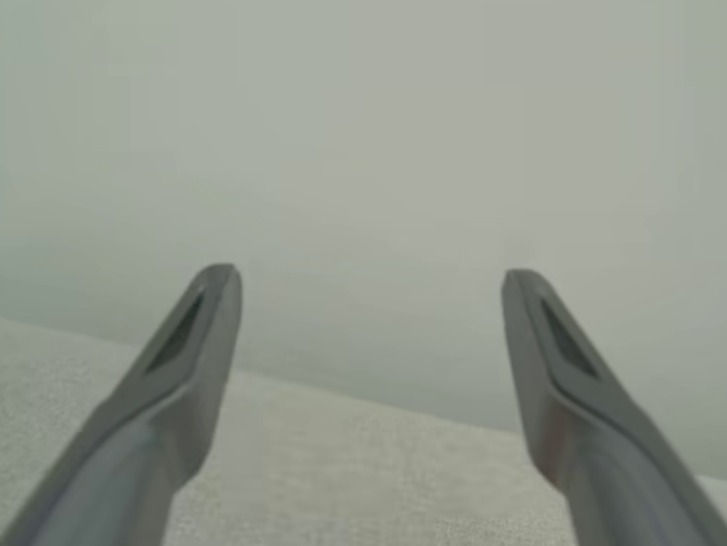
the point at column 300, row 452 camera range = 43.0 centimeters
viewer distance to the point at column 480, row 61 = 53.9 centimeters
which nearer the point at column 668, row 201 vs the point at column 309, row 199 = The point at column 668, row 201
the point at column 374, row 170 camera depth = 61.0 centimeters
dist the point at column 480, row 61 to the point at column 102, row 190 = 44.1 centimeters
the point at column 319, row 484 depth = 40.3 centimeters
